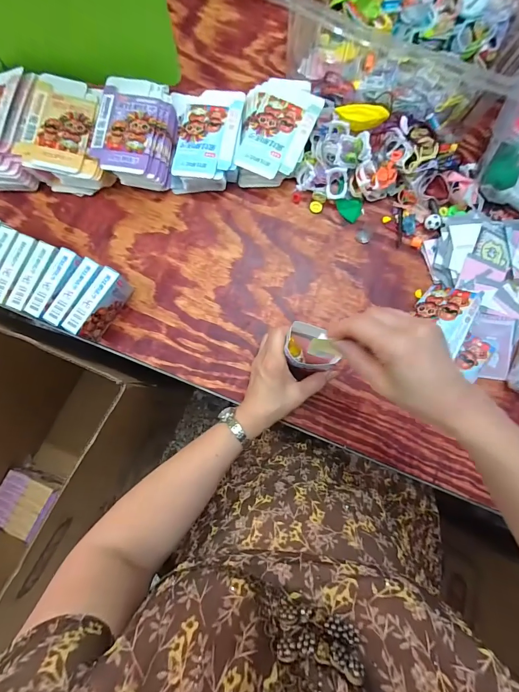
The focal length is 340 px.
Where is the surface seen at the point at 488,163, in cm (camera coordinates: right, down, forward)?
(33.5, -26.6, 50.3)

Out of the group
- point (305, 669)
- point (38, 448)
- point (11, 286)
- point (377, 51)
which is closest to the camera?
point (305, 669)

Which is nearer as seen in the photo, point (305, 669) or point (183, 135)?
point (305, 669)

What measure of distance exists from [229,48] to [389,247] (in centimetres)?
43.1

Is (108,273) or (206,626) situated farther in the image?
(108,273)

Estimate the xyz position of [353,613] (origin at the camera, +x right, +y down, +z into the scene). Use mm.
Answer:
(60, 170, 218)

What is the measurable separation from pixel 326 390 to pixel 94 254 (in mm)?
388

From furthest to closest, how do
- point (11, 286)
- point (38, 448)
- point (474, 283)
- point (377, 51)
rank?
1. point (38, 448)
2. point (377, 51)
3. point (474, 283)
4. point (11, 286)

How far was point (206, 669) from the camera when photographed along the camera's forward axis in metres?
0.18

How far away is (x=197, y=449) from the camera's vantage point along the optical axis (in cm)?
38.6

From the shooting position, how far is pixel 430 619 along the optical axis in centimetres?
22.1

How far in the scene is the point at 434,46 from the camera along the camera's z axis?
0.56 metres

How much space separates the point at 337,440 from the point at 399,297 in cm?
22.7

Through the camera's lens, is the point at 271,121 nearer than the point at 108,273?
No

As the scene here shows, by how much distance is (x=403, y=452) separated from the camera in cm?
46.9

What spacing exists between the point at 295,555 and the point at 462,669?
11.4 cm

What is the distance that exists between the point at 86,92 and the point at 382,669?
0.71 m

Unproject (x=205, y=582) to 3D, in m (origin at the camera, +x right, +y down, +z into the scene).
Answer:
(-0.037, 0.160, 0.233)

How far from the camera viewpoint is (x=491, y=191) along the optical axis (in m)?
0.52

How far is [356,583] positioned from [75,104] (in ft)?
2.17

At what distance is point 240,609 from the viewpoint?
212mm

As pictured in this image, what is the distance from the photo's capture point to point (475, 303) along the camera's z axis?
44.7 cm

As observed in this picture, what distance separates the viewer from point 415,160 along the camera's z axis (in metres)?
0.49
